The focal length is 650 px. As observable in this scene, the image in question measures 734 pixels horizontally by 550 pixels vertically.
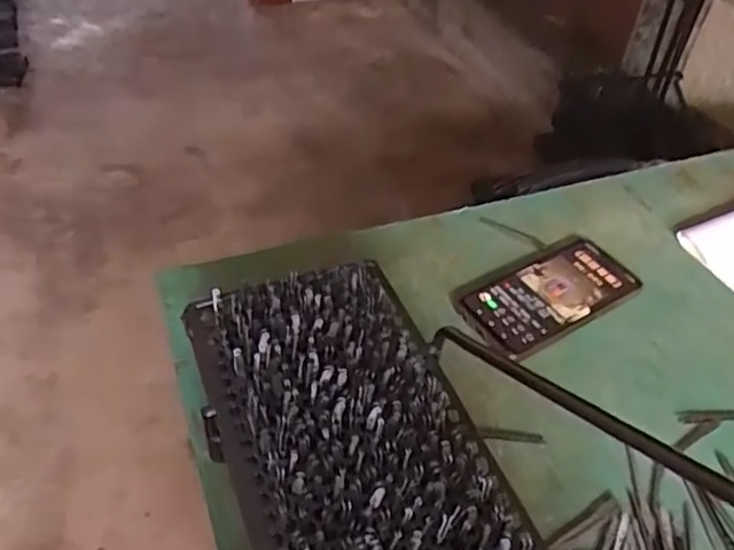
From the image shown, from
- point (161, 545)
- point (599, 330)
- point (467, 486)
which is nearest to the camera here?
point (467, 486)

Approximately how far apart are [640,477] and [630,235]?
26.7cm

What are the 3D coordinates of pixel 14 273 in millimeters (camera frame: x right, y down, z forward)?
(-795, -4, 1462)

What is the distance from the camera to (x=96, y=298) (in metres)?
1.472

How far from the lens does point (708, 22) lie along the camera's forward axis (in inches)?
47.82

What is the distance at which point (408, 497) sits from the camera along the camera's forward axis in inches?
13.45

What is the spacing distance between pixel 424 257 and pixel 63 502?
30.36 inches

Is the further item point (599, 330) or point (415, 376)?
point (599, 330)

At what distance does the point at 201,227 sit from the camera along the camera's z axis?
66.07 inches

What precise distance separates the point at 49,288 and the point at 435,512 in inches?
52.82

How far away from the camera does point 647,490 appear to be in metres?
0.437

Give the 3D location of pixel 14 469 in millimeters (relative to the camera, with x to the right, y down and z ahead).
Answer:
(-578, 319, 1063)

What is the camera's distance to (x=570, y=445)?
458mm

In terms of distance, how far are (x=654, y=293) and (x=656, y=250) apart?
0.057m

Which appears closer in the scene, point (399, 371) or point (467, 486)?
point (467, 486)

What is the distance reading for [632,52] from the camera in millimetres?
1482

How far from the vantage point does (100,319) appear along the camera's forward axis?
1.362 metres

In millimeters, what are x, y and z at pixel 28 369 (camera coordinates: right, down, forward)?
(-633, 177, 1212)

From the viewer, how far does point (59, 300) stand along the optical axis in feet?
4.775

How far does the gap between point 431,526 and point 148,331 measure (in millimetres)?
1140

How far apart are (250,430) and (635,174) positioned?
0.522 meters

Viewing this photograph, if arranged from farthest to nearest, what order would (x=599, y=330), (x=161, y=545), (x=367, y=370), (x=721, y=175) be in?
1. (x=161, y=545)
2. (x=721, y=175)
3. (x=599, y=330)
4. (x=367, y=370)
